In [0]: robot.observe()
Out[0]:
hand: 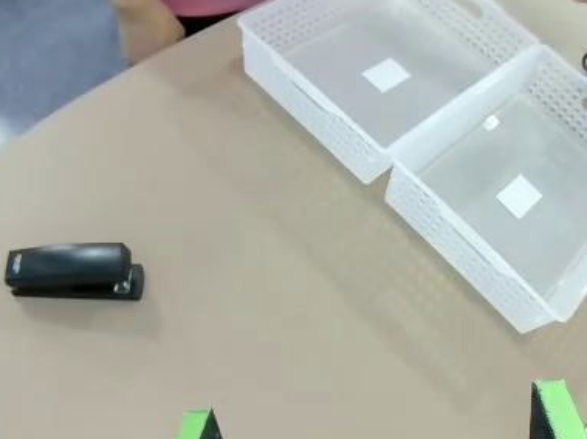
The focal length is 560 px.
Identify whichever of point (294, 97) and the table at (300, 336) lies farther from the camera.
point (294, 97)
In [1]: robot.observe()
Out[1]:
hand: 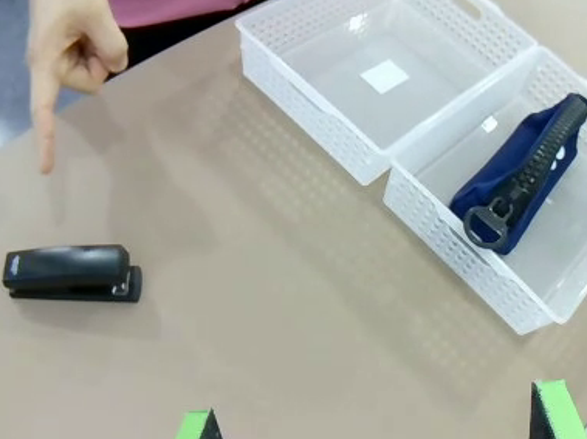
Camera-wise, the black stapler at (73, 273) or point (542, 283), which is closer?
black stapler at (73, 273)
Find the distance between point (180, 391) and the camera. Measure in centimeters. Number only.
44.0
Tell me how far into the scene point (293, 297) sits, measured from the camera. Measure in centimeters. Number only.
49.3
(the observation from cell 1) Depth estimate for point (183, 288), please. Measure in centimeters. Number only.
48.5
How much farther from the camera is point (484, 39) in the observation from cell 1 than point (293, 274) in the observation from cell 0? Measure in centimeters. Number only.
15.2
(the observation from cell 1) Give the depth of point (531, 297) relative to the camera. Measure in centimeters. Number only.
44.5
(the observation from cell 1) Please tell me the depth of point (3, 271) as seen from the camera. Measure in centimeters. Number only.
43.4
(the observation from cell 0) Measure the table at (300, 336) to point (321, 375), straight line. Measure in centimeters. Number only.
3.8
